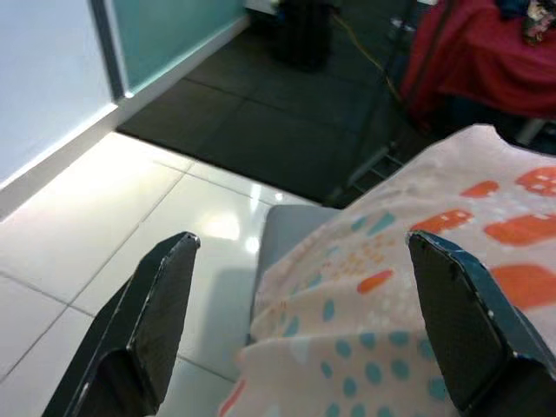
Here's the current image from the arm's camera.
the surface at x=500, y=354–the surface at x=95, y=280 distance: 105 centimeters
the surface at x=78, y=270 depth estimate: 96 centimeters
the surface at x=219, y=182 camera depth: 126 centimeters
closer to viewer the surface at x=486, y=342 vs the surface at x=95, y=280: the surface at x=486, y=342
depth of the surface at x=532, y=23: 122 centimeters
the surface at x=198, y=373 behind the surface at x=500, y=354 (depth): 79 centimeters
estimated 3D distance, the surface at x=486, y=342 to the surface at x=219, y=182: 122 centimeters
